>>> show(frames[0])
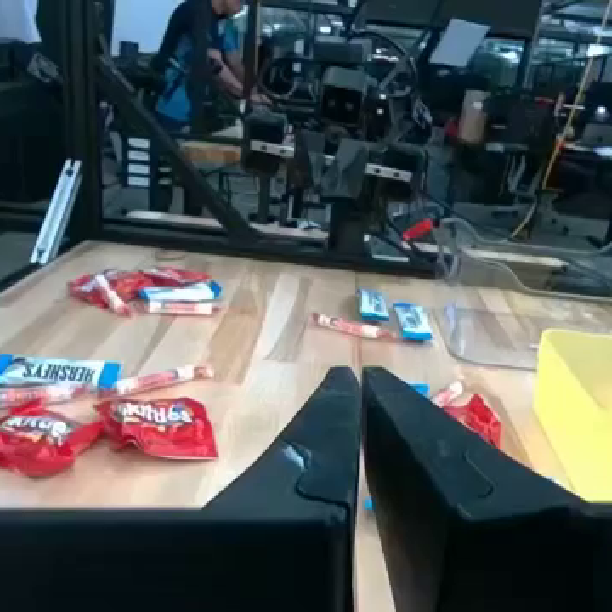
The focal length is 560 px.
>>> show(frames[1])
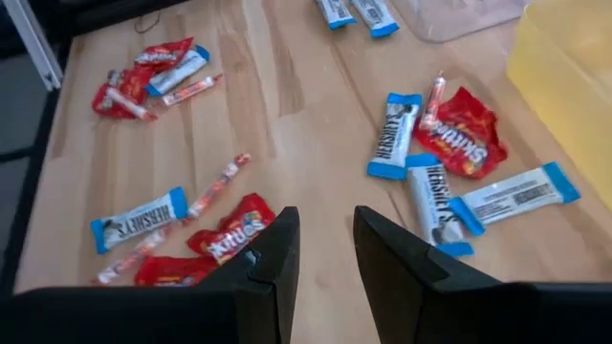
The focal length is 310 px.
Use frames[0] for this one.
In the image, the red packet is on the left.
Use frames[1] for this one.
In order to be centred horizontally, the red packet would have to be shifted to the left.
